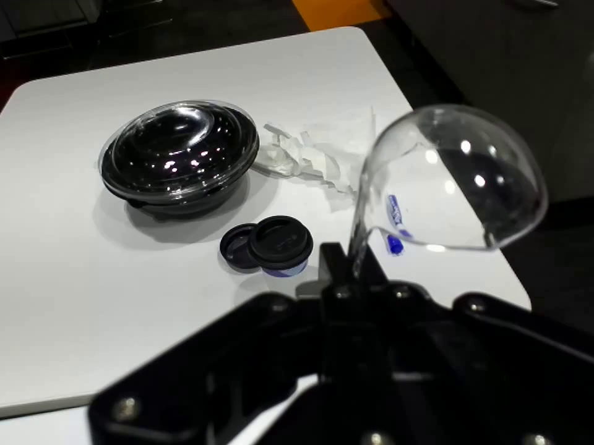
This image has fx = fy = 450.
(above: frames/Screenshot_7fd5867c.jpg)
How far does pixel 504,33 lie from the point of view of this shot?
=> 150 centimetres
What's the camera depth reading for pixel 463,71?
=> 185 centimetres
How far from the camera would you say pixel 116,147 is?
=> 67 centimetres
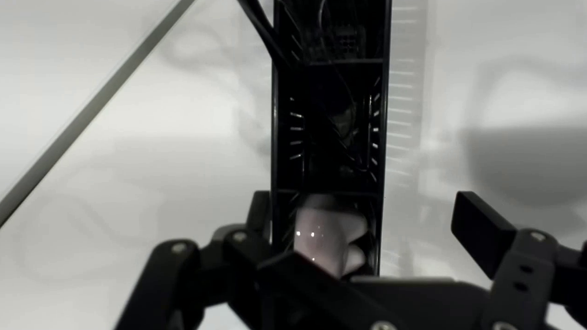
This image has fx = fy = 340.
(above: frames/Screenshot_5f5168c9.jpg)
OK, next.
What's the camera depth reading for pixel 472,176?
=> 27 centimetres
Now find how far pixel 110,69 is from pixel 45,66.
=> 7 centimetres
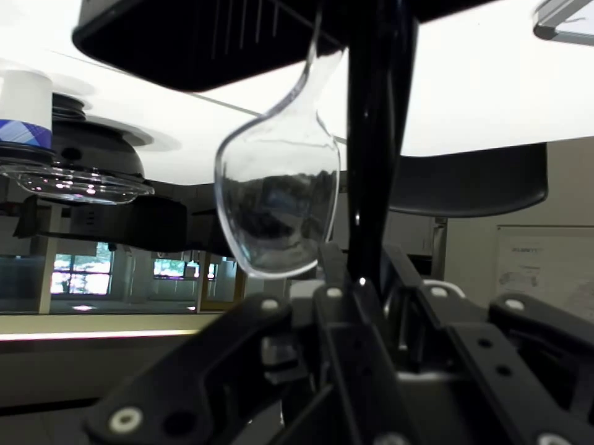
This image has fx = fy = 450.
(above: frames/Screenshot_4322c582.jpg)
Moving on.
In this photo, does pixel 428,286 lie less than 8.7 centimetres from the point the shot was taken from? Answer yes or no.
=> no
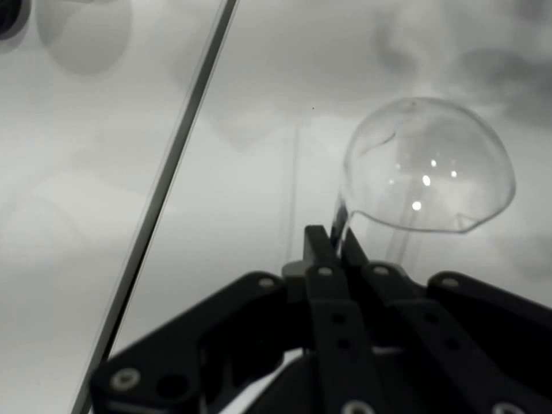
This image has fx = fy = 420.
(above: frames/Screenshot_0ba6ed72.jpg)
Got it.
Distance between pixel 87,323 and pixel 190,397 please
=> 35 centimetres
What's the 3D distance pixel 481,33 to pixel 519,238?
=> 13 centimetres
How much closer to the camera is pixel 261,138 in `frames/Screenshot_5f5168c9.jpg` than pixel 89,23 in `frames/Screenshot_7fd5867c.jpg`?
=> 258 centimetres
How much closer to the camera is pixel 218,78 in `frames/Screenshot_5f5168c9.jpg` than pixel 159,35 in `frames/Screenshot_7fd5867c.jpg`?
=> 255 centimetres
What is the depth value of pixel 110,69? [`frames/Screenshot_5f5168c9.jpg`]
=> 33 centimetres
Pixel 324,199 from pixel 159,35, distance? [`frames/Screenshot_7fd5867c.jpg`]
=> 261 centimetres
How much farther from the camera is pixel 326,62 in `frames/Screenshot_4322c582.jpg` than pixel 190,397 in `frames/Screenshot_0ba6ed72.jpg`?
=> 7 centimetres
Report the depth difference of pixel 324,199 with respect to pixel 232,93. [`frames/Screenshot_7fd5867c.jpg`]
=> -25 centimetres
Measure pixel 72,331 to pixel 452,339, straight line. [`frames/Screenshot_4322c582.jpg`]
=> 502 centimetres
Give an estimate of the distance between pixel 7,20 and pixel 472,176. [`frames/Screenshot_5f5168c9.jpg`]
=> 46 centimetres
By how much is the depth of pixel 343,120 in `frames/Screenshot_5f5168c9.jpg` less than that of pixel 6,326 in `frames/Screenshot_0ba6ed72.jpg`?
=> 15 centimetres
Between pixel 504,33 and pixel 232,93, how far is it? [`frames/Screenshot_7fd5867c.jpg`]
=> 101 centimetres
